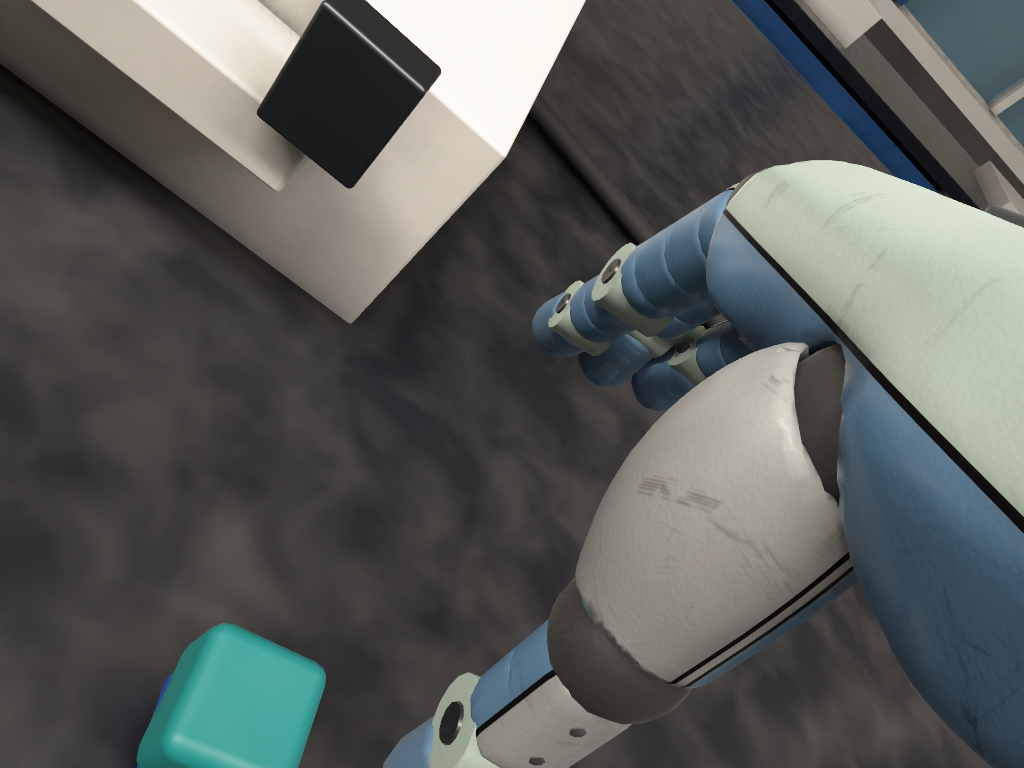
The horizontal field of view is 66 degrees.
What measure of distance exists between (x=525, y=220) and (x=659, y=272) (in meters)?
0.438

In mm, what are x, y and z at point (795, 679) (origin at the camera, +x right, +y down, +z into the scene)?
(177, 184, 494)

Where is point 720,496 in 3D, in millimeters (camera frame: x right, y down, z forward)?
(20, 11, 76)

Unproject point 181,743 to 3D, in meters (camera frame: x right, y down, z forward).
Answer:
(-0.087, 0.095, 0.209)

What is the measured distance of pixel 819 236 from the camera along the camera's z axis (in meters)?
0.087

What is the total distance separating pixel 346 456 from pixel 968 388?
12.68 inches

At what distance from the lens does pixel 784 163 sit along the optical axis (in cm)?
104.6

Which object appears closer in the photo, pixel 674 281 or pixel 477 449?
pixel 674 281

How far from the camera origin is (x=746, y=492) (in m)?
0.075

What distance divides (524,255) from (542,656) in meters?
0.456

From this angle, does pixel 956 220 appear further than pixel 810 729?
No

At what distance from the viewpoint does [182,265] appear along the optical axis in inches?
13.99

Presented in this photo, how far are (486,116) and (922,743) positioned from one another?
518mm

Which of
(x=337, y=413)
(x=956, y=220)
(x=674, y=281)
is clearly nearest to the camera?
(x=956, y=220)

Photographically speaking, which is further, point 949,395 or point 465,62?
point 465,62

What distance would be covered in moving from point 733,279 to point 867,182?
0.019m

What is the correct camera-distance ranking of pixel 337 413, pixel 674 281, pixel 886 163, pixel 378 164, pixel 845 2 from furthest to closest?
pixel 886 163 > pixel 845 2 > pixel 337 413 > pixel 378 164 > pixel 674 281

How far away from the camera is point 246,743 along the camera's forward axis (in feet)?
0.715

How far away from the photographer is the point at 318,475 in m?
0.346

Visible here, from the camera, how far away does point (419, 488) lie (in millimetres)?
378

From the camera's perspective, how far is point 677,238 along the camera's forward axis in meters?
0.129

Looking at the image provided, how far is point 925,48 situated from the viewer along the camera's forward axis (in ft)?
9.878

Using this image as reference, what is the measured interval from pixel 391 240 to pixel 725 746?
1.038ft
